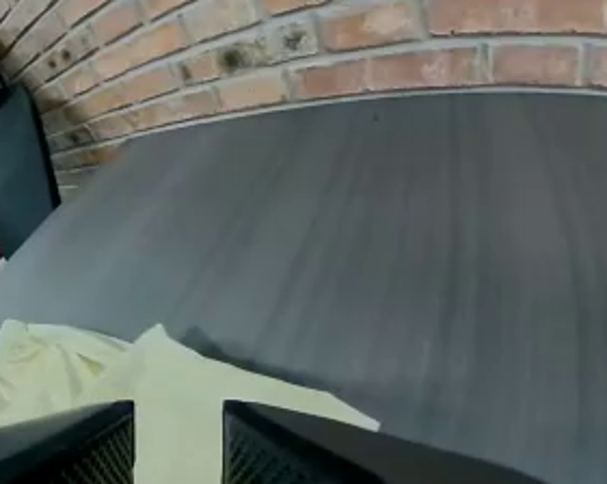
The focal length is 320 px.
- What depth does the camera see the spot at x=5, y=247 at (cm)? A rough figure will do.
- 68 cm
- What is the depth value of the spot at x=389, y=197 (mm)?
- 284 mm
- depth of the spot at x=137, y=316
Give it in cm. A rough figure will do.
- 25 cm
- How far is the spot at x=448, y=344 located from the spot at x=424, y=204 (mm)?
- 119 mm
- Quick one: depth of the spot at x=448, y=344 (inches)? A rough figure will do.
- 7 in
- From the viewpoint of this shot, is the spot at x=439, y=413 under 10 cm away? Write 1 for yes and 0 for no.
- 0
